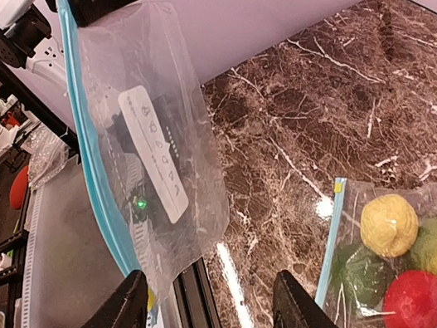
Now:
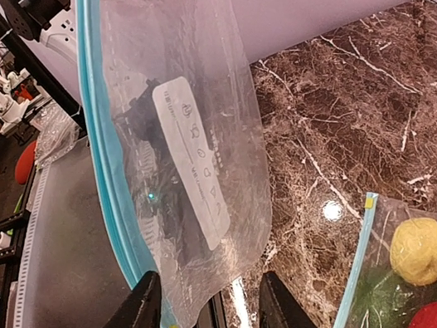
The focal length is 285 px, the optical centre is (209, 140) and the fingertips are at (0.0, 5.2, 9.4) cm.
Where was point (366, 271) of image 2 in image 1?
[342, 250]
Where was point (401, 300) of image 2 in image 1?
[372, 270]
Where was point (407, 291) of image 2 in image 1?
[377, 262]
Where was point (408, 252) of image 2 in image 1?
[374, 226]
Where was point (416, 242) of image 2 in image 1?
[381, 216]
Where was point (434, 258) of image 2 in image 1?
[400, 229]
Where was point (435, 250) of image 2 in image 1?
[400, 221]
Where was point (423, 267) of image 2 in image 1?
[390, 239]
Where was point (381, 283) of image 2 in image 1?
[352, 257]
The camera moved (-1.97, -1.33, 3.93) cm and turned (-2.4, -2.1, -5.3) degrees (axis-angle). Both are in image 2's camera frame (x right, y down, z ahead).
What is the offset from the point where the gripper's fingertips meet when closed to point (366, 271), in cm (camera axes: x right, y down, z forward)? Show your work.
Same point in image 1: (342, 250)
Lens distortion: too large to triangulate
Estimated depth ≈ 25.8 cm
Right of the camera ≈ 17.4 cm
Down from the camera ≈ 14.4 cm
From the fingertips = (right, down, depth) - fingertips = (17.4, 14.4, 25.8) - (0.0, 5.2, 9.4) = (17.4, 9.2, 16.4) cm
Between the fingers? no
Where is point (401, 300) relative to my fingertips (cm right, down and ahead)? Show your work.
Same point in image 1: (372, 270)
Lens distortion: too large to triangulate
Estimated depth ≈ 20.6 cm
Right of the camera ≈ 19.1 cm
Down from the camera ≈ 15.8 cm
From the fingertips = (right, down, depth) - fingertips = (19.1, 15.8, 20.6) - (0.0, 5.2, 9.4) = (19.1, 10.6, 11.2) cm
Between the fingers? no
